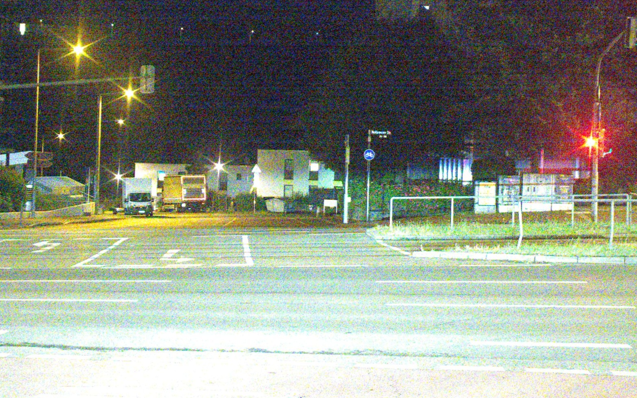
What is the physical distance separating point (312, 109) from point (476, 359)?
6761cm

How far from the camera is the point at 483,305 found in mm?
17266

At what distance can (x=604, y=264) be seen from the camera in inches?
916

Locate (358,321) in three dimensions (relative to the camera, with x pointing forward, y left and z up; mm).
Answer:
(15423, -440, -1340)

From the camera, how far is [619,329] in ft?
48.7

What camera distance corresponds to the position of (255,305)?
55.3ft

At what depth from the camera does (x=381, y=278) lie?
21062mm

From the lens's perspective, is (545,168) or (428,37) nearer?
(545,168)

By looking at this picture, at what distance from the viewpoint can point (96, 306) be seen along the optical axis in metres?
16.6

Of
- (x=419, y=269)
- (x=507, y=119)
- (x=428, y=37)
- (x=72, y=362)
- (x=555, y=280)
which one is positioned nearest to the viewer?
(x=72, y=362)

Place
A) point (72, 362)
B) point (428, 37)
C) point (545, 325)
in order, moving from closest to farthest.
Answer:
1. point (72, 362)
2. point (545, 325)
3. point (428, 37)

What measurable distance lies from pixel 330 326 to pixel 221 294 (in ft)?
11.9

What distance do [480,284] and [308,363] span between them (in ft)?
27.6

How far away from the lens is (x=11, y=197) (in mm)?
68522

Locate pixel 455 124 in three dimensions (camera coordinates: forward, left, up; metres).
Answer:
(58.15, -5.68, 3.08)

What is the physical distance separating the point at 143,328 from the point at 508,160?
4815 centimetres

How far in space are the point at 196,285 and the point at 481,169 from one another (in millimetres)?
44399

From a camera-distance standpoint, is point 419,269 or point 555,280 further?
point 419,269

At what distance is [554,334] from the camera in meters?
14.5

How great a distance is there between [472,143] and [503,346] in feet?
151

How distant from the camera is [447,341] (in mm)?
13771

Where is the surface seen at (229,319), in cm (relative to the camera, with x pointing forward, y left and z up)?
(1535, 97, -130)

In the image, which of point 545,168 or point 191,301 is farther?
point 545,168
